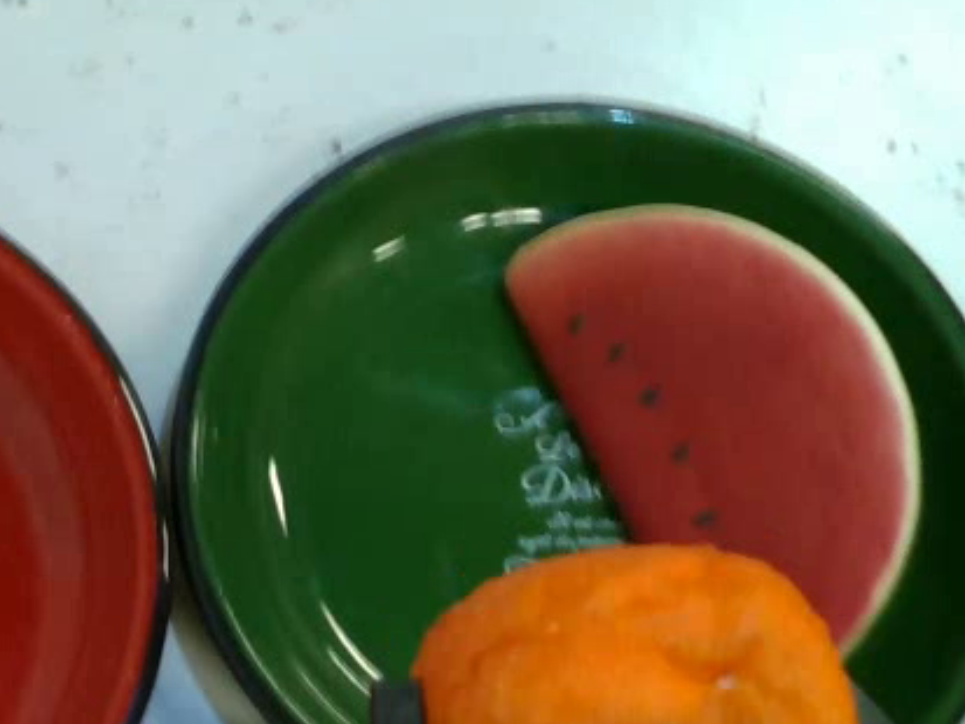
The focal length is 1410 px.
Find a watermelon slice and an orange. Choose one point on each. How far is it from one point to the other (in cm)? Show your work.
Watermelon slice: at (730, 384), depth ~ 37.3 cm
Orange: at (641, 711), depth ~ 15.5 cm
Difference in the image plane ~ 8.6 cm
Depth difference = 37.3 - 15.5 = 21.8 cm
Total distance = sqrt(difference in the image plane**2 + depth difference**2) = sqrt(8.6**2 + 21.8**2) = 23.4 cm
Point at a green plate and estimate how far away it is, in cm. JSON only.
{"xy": [377, 454], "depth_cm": 39.6}
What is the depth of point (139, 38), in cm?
44.6
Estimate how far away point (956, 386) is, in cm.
38.8
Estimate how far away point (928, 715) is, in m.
0.356
